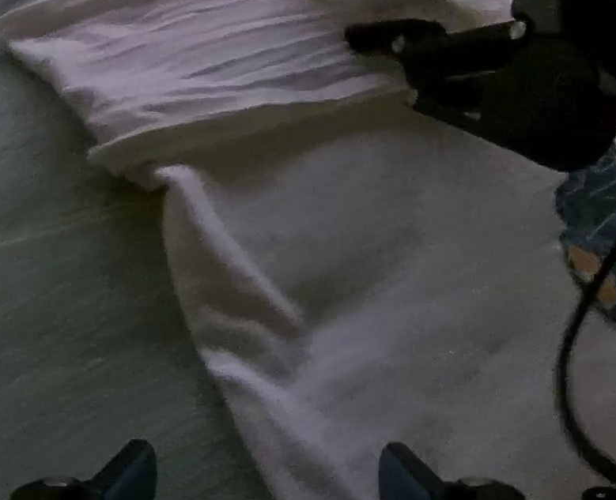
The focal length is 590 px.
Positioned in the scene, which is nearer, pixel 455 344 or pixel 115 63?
pixel 455 344

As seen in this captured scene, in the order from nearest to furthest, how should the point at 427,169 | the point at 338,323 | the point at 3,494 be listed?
the point at 3,494, the point at 338,323, the point at 427,169

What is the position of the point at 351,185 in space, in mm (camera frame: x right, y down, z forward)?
(16, -24, 218)

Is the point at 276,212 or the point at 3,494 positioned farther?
the point at 276,212

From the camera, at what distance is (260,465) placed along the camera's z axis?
6.23 inches

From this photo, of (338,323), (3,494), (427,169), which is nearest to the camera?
(3,494)

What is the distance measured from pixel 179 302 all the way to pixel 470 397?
0.321 feet

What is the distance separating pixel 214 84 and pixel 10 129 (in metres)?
0.087

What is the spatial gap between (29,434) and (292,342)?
86mm

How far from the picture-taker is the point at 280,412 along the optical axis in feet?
0.547

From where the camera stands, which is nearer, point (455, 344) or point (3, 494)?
point (3, 494)

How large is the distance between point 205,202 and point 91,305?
0.053m

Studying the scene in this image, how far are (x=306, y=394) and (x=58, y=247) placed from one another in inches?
3.87

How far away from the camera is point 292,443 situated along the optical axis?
0.532ft

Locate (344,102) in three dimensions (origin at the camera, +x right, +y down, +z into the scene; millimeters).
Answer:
(16, -62, 240)

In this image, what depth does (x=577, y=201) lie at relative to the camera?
23.4 centimetres

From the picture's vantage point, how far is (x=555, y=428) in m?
0.178

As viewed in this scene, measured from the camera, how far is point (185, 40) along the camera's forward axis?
0.840ft

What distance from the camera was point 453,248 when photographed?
20.9cm

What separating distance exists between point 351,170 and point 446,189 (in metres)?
0.038

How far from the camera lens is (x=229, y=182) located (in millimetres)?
210

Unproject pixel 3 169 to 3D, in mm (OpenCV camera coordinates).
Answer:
(-117, -34, 205)

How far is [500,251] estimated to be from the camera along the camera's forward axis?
21.3cm
